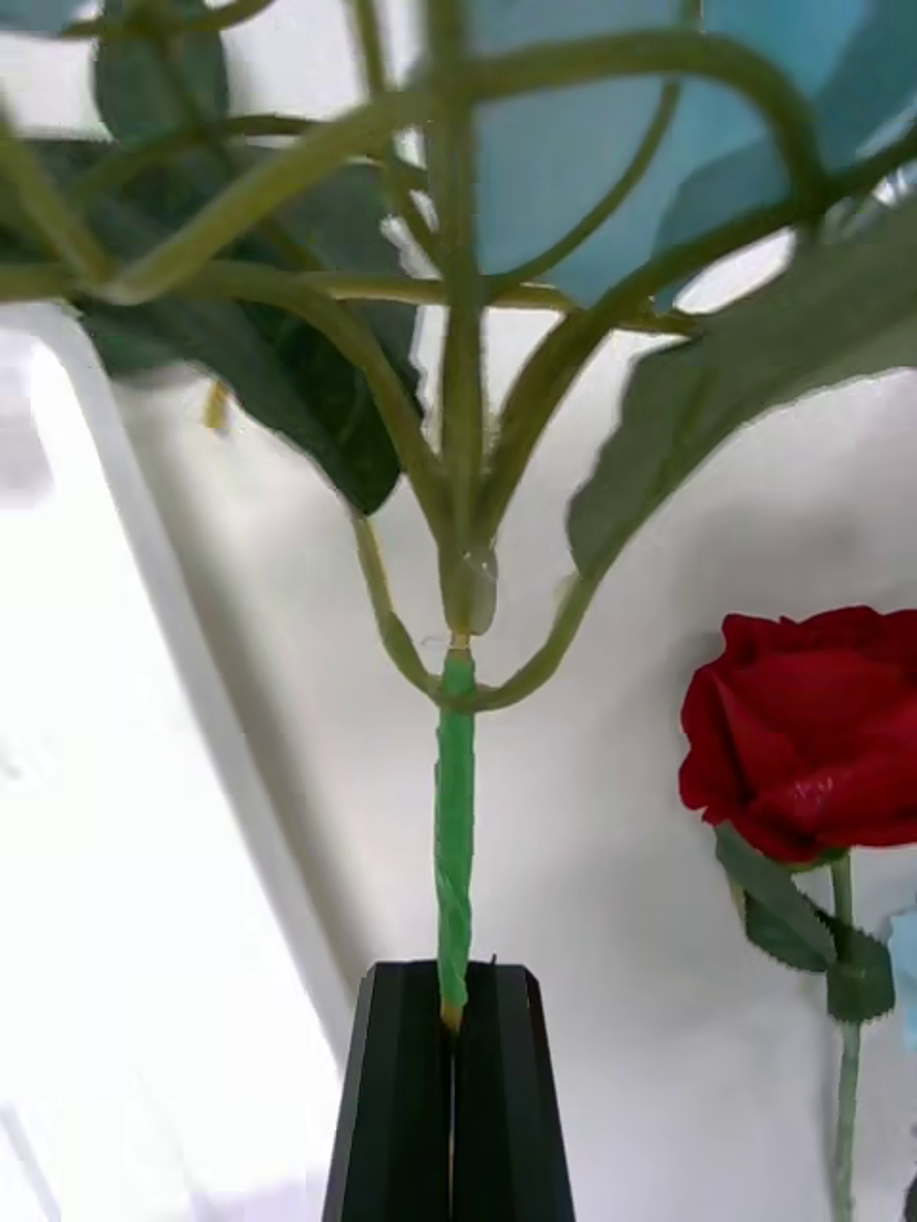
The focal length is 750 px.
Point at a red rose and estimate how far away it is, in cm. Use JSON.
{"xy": [807, 739], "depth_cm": 20.0}
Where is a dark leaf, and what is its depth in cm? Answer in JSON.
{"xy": [132, 86], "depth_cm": 21.8}
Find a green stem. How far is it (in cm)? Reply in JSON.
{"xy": [841, 881], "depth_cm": 26.1}
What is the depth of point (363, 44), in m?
0.225
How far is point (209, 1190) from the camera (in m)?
0.251
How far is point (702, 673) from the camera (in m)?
0.241
